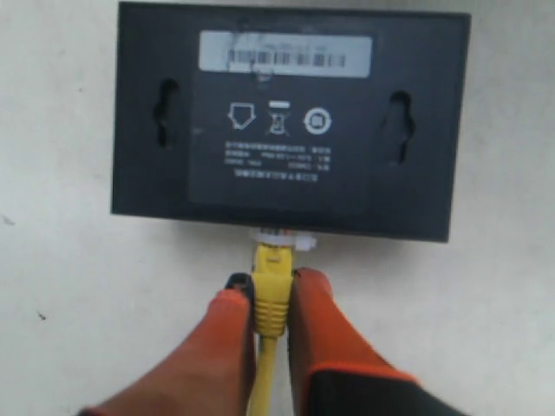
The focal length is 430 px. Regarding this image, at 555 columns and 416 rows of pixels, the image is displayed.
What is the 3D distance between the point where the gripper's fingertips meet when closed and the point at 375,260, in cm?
4.2

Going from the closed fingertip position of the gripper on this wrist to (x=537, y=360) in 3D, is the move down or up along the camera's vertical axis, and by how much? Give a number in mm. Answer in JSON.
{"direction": "down", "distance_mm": 26}

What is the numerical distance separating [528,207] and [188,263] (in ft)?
0.370

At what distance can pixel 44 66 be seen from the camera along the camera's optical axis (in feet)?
0.461

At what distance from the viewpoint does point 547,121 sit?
0.127 metres

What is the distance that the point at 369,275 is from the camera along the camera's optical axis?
0.145 meters

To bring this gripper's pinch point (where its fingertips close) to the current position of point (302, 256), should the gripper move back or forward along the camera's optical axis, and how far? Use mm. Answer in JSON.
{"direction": "forward", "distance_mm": 25}

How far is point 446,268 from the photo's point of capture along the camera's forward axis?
142mm

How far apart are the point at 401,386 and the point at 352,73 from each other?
0.065 meters

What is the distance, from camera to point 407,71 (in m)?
0.098

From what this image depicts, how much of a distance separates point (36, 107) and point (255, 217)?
91 millimetres

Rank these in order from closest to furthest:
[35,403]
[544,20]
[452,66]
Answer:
[452,66]
[544,20]
[35,403]

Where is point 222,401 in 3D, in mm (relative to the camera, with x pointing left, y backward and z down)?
(8, -62, 30)

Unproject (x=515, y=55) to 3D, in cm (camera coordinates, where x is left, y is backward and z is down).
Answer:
(-6.9, -12.4, -3.9)

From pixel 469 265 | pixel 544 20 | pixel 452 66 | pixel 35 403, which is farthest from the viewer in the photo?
pixel 35 403

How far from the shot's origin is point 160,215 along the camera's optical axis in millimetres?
109

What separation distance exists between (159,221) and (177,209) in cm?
4.3

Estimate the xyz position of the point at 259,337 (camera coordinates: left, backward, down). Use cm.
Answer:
(0.5, -11.9, 4.1)

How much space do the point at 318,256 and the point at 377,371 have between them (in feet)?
0.242

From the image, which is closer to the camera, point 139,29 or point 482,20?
point 139,29

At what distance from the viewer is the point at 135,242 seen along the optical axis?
15.2 cm

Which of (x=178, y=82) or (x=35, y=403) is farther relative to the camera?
(x=35, y=403)

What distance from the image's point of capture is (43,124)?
14.5 centimetres

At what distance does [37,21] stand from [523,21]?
146 millimetres

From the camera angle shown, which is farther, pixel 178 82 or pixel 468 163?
pixel 468 163

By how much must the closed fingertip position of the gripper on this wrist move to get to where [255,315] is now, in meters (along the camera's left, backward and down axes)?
(0.005, 0.006, 0.002)

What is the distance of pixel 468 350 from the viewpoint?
0.487 ft
